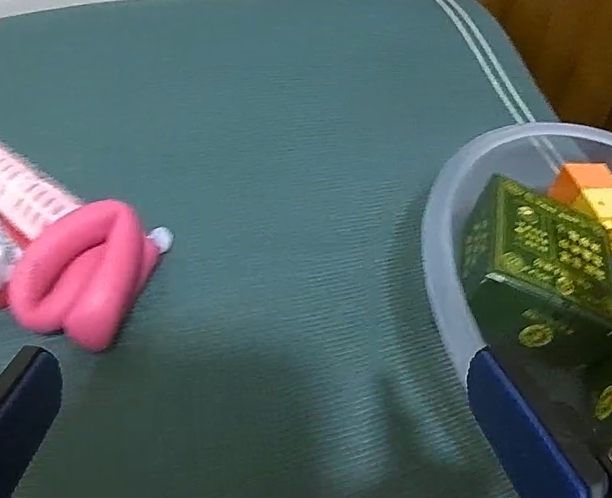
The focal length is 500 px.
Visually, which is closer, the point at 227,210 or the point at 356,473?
the point at 356,473

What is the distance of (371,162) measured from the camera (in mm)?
253

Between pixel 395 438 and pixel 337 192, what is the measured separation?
11.8 cm

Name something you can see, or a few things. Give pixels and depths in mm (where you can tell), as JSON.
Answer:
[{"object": "clear bowl", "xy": [442, 234]}, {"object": "pink clutter", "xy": [82, 274], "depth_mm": 177}]

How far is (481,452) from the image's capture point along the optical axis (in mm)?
175

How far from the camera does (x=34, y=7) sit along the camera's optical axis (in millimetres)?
441

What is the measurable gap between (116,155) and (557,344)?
0.214 meters

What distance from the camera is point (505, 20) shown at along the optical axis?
1.159 feet

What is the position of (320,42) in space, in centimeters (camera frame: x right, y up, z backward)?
(1.0, 12.4, -28.5)

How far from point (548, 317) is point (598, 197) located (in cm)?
8.3

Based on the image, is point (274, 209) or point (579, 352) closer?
point (579, 352)

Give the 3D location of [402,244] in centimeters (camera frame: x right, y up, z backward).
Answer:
(4.5, 0.1, -23.2)

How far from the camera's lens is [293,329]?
201mm

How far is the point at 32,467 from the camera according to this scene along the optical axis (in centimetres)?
14.9

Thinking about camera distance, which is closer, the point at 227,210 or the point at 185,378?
the point at 185,378

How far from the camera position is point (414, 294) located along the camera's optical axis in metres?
0.218

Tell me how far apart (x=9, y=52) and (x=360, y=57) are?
212 mm

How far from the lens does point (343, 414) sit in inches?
7.12
